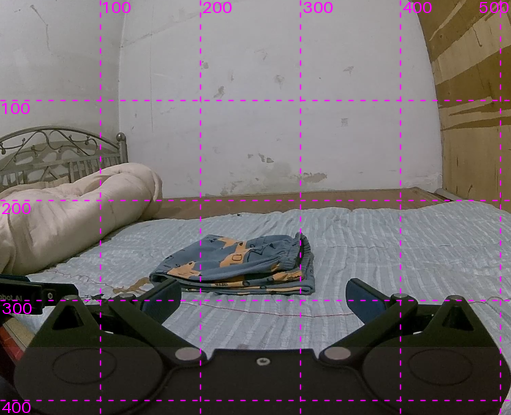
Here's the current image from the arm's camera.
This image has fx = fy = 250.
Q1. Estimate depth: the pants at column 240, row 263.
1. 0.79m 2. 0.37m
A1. 2.

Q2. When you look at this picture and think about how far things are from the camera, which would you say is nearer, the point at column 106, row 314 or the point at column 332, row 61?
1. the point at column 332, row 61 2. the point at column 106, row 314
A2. 2.

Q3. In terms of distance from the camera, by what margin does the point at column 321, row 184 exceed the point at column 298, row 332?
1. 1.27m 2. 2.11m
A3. 1.

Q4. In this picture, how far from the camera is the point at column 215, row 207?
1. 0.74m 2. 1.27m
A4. 2.

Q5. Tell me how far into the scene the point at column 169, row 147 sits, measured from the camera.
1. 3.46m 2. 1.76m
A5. 2.

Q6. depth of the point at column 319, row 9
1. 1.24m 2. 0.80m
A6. 1.

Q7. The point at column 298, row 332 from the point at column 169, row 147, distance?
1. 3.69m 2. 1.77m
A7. 2.

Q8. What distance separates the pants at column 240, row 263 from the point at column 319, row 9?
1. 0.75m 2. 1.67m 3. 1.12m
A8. 2.

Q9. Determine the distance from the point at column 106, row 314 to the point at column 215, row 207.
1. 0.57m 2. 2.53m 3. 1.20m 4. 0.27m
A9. 3.

